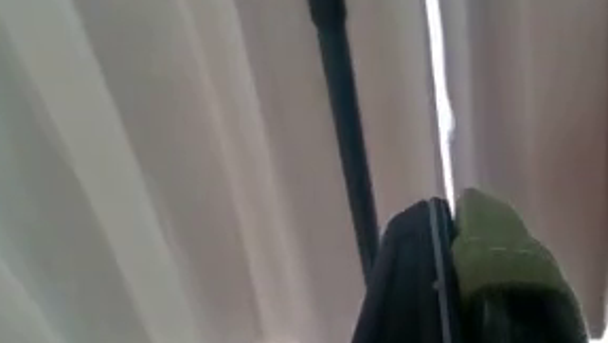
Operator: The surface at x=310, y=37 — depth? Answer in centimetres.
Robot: 77.8 cm.
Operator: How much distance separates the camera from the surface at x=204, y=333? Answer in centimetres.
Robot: 102.6 cm.
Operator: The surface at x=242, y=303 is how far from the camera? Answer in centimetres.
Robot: 99.4 cm.
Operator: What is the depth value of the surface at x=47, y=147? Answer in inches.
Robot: 34.5 in.
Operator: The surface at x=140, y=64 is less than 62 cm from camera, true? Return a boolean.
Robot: False
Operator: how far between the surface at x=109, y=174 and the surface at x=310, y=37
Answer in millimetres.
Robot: 310 mm.
